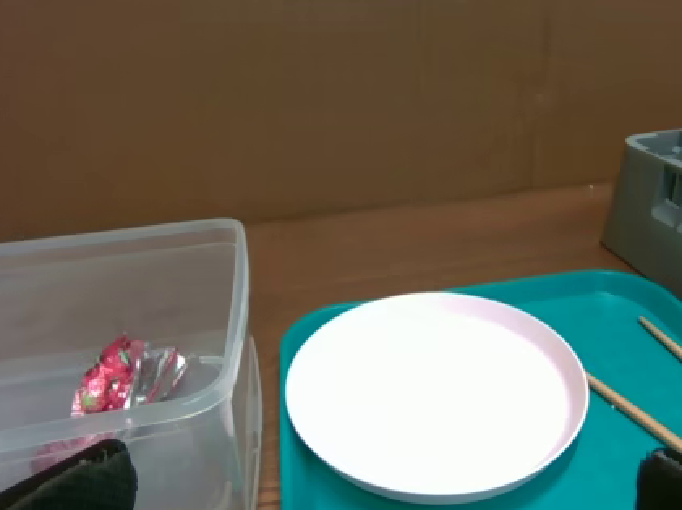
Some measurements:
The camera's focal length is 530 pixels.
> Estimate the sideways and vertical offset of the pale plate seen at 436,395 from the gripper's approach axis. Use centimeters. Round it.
right 3 centimeters, then down 14 centimeters
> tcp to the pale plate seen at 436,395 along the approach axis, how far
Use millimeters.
approx. 201 millimeters
